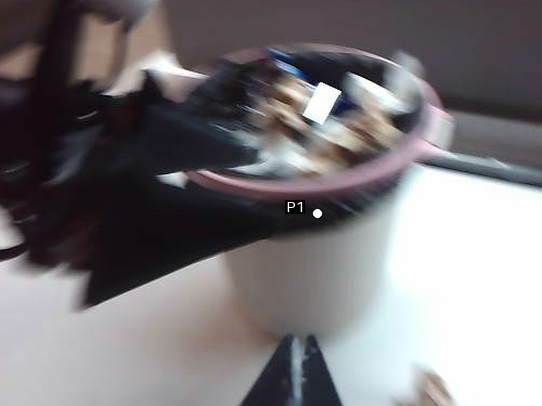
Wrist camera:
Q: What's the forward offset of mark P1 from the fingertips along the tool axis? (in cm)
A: 23.3
